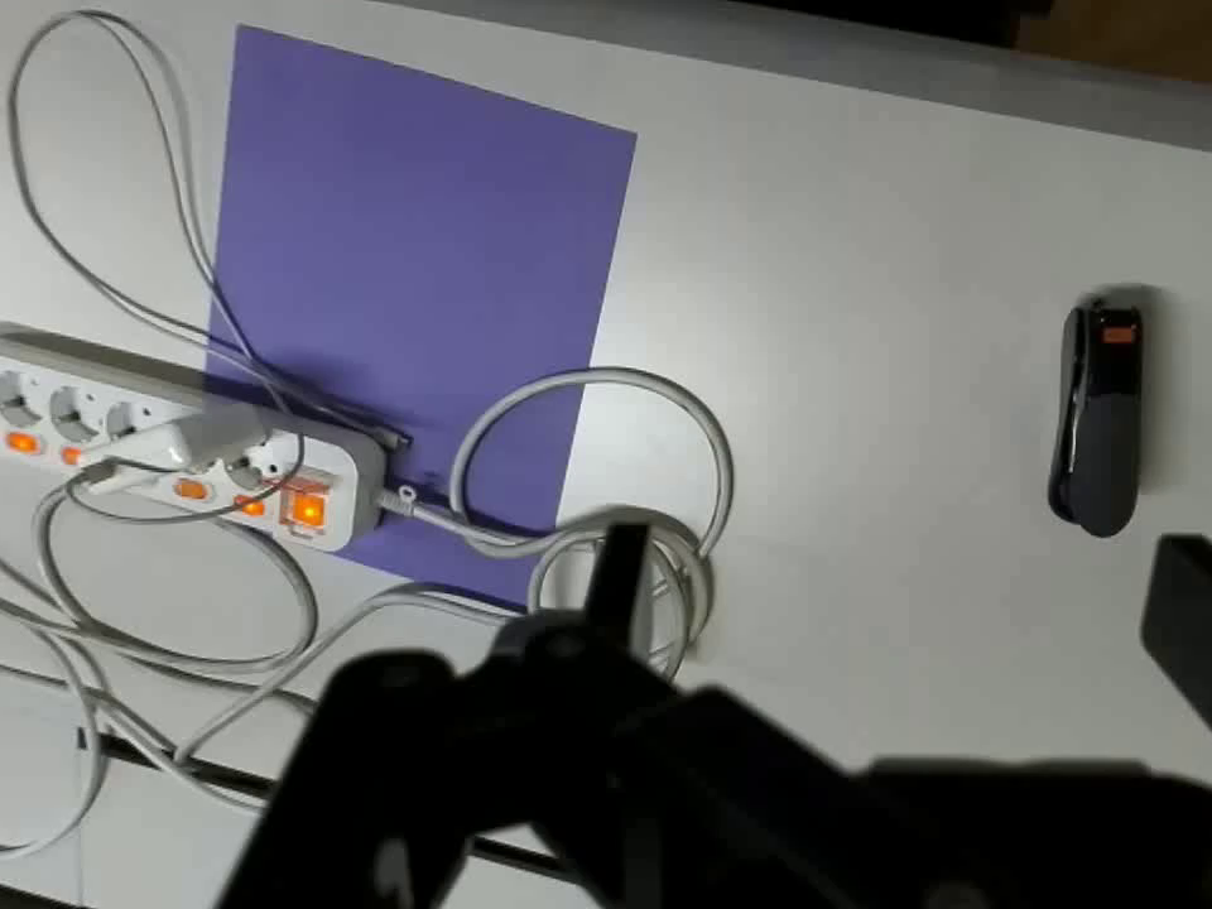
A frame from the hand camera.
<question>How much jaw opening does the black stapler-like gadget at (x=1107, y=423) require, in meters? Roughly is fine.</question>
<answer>around 0.04 m</answer>
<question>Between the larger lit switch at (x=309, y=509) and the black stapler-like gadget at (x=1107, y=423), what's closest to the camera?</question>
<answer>the black stapler-like gadget</answer>
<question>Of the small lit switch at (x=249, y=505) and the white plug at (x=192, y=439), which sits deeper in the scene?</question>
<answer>the small lit switch</answer>
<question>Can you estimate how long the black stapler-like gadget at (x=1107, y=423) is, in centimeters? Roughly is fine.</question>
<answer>around 13 cm</answer>
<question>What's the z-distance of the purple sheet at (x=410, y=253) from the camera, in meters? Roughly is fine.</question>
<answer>around 0.59 m</answer>
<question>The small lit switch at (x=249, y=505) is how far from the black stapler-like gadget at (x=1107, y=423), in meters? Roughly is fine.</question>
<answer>around 0.54 m</answer>
